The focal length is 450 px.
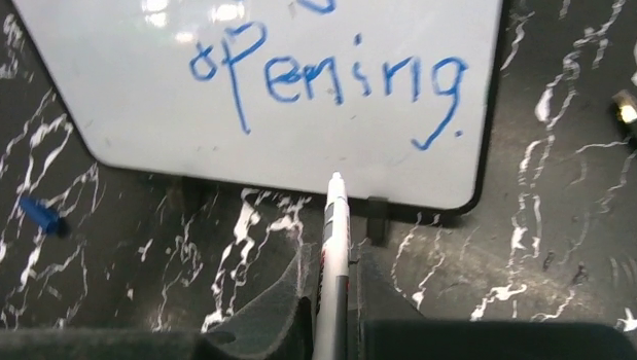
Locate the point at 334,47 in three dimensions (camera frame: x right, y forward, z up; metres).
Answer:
(0.009, 0.242, 0.070)

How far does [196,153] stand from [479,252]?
20.9cm

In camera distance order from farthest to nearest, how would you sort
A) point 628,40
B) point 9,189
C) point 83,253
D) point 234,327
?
point 9,189, point 83,253, point 628,40, point 234,327

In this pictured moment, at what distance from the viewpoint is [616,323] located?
0.26 m

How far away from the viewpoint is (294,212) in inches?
13.34

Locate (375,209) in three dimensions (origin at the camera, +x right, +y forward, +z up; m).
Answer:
(0.038, 0.295, -0.020)

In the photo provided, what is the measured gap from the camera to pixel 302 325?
7.9 cm

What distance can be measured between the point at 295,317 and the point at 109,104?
0.935ft

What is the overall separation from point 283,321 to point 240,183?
10.07 inches

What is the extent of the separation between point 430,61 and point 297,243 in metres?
0.17

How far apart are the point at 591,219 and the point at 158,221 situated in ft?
1.05

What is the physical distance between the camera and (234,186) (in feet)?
1.18

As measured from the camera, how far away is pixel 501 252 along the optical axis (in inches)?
11.46

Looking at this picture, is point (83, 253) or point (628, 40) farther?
point (83, 253)

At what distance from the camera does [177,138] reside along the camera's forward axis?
0.32m

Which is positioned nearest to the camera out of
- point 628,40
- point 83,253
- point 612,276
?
point 612,276

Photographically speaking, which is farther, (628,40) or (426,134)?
(628,40)

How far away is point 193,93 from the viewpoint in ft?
0.96

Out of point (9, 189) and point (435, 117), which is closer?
point (435, 117)

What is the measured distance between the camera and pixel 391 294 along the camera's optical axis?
0.315ft

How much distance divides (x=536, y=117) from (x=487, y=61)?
12.0 centimetres

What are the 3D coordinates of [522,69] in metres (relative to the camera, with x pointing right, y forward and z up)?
(0.154, 0.327, 0.084)

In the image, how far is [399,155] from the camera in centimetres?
27.0
